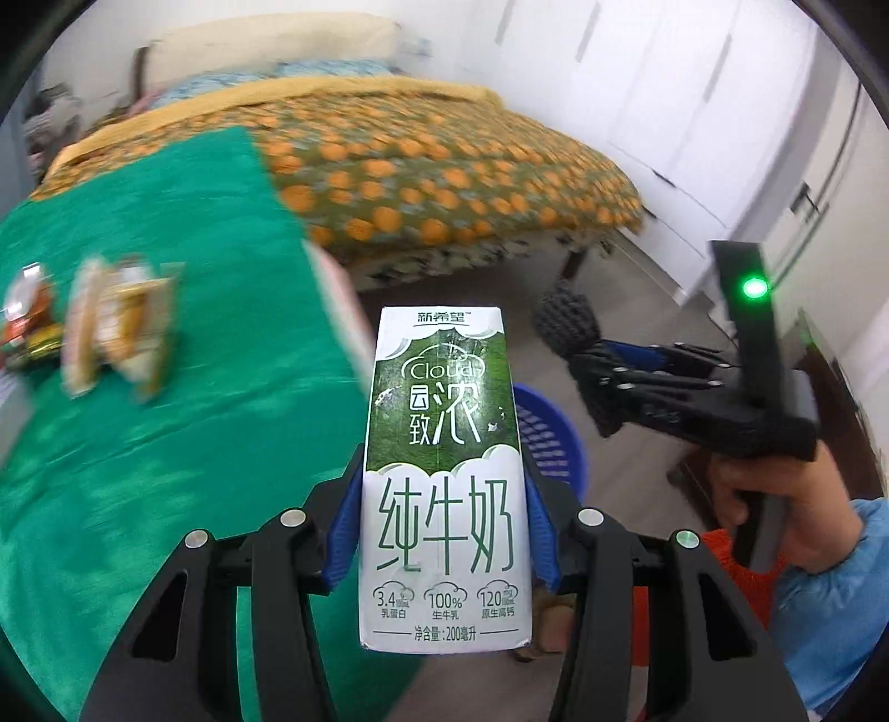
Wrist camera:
Could a parallel gripper set to 3 cm close around the stiff carton at 445,472?
a: Yes b: No

b

How far apart are the stiff carton at 445,472 and the tablecloth at 171,393 in real space, point to point?
a: 18.0 cm b: 53.2 cm c: 31.0 cm d: 91.3 cm

a

Which of the stiff carton at 445,472 and the tablecloth at 171,393 is at the greater distance from the camera?
a: the tablecloth b: the stiff carton

a

